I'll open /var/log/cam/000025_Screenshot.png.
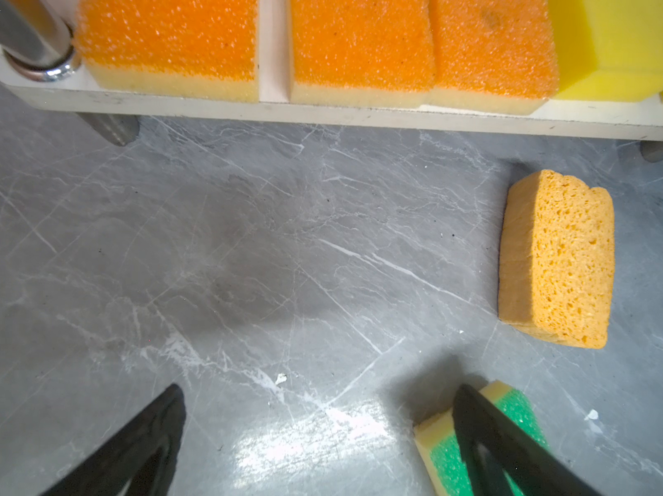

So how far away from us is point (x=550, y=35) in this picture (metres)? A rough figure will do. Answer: 0.15 m
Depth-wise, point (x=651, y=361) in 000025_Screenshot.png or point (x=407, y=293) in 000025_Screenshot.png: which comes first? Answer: point (x=407, y=293) in 000025_Screenshot.png
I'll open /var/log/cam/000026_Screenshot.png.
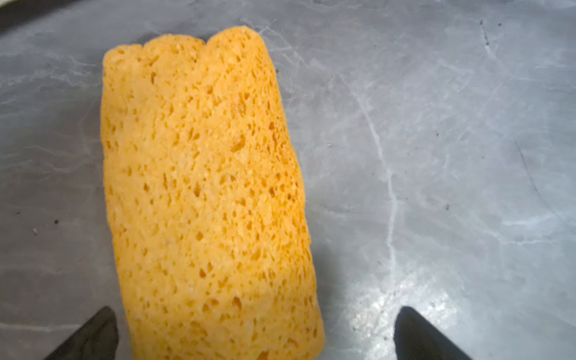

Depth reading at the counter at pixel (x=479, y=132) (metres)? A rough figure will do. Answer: 0.14 m
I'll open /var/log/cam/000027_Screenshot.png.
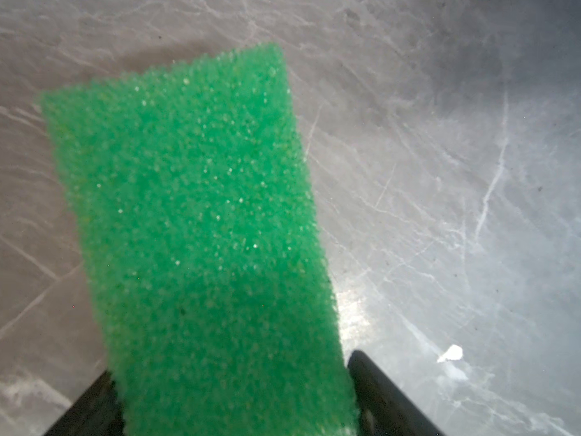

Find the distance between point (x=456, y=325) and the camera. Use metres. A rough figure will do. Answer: 0.15 m
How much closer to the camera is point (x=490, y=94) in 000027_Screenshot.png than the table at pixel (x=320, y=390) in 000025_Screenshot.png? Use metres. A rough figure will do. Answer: 0.04 m
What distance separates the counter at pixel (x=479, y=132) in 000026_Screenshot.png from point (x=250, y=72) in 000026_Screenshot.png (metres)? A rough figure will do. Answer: 0.11 m
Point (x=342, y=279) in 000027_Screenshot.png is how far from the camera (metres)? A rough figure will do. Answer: 0.13 m
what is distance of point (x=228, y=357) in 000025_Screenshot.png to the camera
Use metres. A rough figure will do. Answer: 0.18 m
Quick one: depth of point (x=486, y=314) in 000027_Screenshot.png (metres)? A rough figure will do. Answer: 0.16 m
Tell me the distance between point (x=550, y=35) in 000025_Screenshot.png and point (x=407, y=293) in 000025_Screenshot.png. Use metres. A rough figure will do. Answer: 0.16 m
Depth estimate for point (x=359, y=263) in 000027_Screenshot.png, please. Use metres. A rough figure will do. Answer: 0.14 m
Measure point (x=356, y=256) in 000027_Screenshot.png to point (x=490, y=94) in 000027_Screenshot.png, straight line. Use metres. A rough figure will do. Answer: 0.10 m
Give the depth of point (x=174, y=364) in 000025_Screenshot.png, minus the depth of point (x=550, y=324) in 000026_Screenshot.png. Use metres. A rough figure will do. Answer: 0.03 m
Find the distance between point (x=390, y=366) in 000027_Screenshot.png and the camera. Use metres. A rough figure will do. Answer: 0.14 m
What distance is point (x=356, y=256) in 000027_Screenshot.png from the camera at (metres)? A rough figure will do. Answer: 0.14 m
